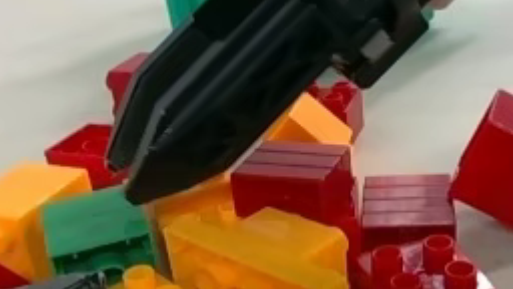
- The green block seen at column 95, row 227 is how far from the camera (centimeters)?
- 25.6 cm.
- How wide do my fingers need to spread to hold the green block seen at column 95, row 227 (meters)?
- 0.034 m.
